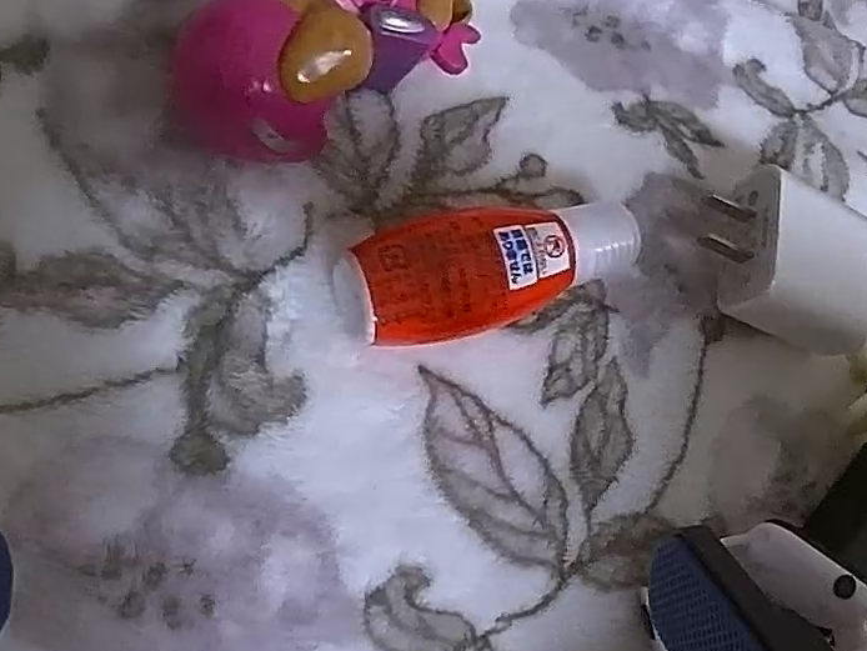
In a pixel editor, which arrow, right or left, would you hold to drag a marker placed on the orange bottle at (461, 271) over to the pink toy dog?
left
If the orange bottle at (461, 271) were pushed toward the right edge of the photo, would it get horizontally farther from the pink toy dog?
yes
